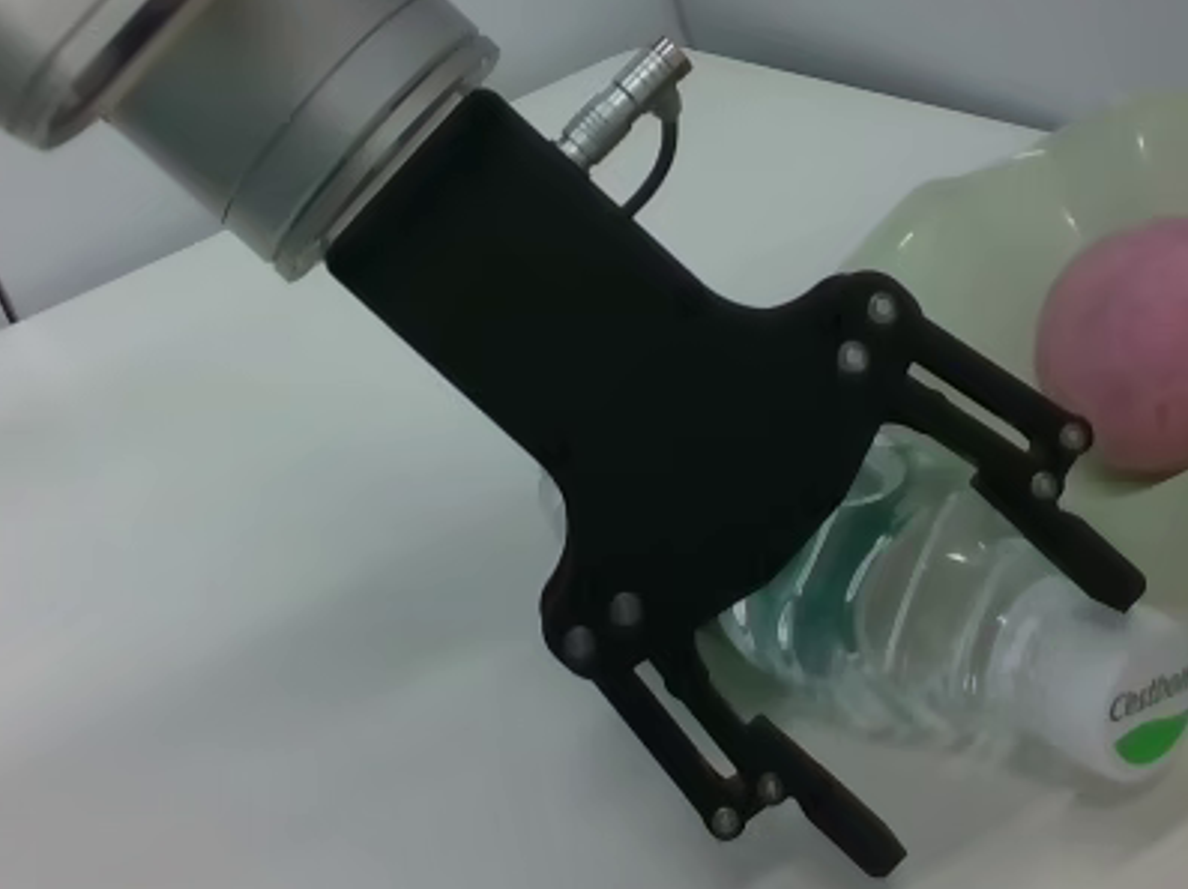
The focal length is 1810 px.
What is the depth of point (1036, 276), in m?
0.499
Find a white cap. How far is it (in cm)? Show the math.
Pixel: (1099, 683)
Opposite edges: (1068, 755), (1117, 614)
Apparent span = √((1117 - 1068)² + (755 - 614)²) = 149 px
Real span ≈ 2.8 cm
Distance = focal length · real span / apparent span = 1810 · 2.8 / 149 = 34.0 cm
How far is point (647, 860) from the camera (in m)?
0.388
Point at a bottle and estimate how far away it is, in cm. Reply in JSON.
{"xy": [920, 618], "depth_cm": 36.3}
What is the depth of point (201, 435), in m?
0.647
